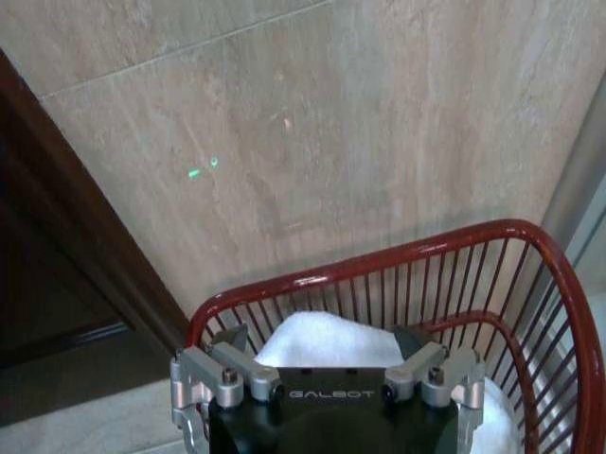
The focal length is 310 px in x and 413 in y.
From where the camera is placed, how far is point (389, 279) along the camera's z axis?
0.364 meters

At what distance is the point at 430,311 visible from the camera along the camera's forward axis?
395 mm

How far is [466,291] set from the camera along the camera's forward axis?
376mm
